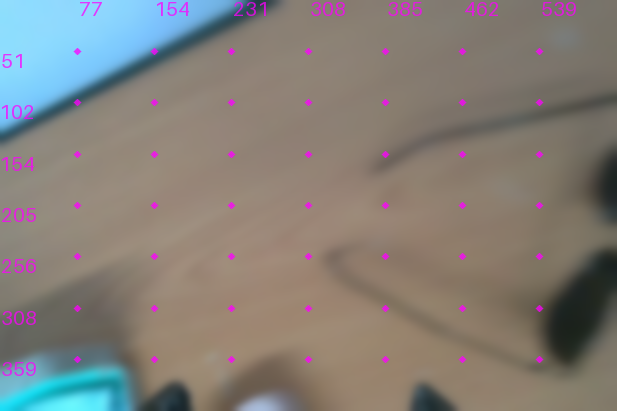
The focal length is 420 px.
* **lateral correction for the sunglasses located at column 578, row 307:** right
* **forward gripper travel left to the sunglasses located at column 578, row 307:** 12 centimeters
